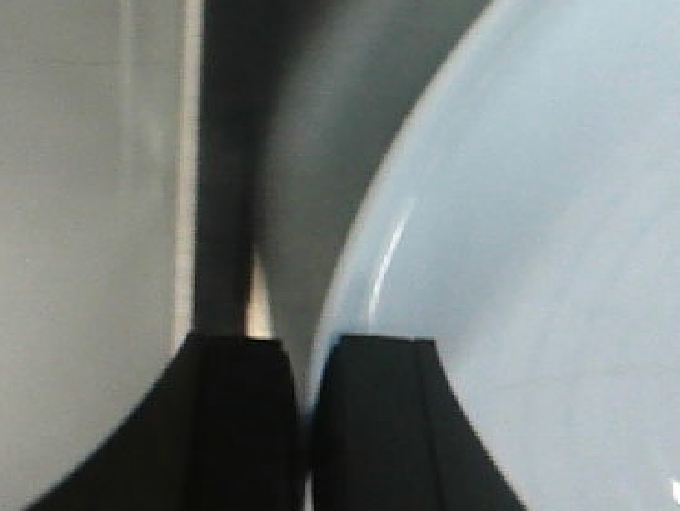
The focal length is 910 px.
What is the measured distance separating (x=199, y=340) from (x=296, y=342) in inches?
1.01

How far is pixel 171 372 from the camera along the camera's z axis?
104mm

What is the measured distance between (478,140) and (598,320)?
0.120ft

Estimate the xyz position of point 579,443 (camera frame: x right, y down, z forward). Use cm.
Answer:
(3.8, 3.0, 15.1)

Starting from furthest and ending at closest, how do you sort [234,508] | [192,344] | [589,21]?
[589,21], [192,344], [234,508]

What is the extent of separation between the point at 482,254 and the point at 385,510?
0.201ft

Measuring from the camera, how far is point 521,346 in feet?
0.473

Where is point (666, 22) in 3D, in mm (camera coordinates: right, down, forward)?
(48, -34, 135)

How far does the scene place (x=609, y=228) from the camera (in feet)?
0.467

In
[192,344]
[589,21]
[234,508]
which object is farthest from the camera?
[589,21]

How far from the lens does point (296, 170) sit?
0.160 metres

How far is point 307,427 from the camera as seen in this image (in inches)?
4.21

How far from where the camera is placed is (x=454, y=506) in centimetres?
8.4

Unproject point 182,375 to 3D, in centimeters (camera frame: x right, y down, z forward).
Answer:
(-1.8, 1.4, 10.2)

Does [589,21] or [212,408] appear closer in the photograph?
[212,408]

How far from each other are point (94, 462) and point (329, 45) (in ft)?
0.314

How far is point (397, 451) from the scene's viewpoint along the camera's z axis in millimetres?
92

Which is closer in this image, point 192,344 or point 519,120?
point 192,344

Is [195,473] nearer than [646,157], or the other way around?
[195,473]

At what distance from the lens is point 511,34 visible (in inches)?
5.10

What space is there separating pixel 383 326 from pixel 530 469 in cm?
3.9

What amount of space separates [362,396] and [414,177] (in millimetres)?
41

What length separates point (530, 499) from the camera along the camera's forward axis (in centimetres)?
15.2
